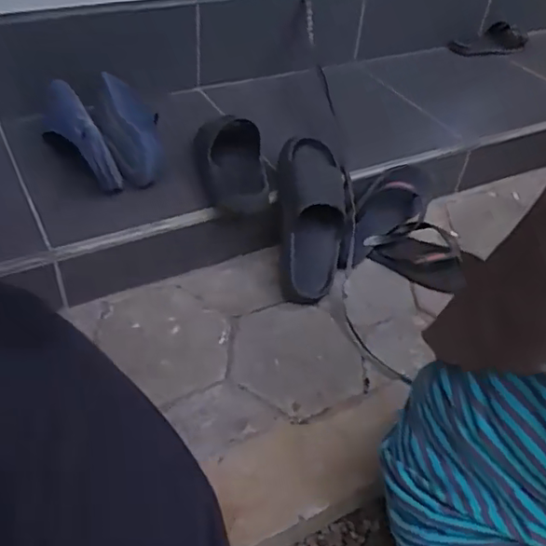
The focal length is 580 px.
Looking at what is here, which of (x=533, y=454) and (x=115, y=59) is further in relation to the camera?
(x=115, y=59)

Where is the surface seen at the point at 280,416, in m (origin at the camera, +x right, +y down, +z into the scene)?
(0.011, 0.199, 0.810)

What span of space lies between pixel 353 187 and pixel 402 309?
24.0 cm

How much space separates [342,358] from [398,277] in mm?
196

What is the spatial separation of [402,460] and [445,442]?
0.171 feet

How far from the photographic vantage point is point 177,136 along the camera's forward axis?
1.028 metres

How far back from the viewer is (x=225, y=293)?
0.951 m

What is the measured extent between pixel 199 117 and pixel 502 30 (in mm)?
851

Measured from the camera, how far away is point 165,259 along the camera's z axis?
0.927 m

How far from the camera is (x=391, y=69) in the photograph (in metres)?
1.287

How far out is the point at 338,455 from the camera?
0.765 m

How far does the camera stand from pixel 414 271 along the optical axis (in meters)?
0.995

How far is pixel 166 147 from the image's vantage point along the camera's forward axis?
39.13 inches

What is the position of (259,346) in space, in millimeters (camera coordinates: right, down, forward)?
(-21, 112, 893)

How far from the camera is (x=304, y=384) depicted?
0.849 meters

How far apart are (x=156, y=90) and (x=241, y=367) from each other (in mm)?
568

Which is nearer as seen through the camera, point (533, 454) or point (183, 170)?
point (533, 454)

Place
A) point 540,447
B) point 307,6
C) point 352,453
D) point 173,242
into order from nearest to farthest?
1. point 540,447
2. point 352,453
3. point 173,242
4. point 307,6

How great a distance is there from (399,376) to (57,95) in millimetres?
741

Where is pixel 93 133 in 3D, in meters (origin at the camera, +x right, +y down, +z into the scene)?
(-0.275, -0.214, 0.896)

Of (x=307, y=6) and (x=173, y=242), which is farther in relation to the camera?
(x=307, y=6)

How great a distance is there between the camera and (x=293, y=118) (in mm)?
1221

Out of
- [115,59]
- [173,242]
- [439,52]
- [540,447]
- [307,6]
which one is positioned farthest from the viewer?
[439,52]
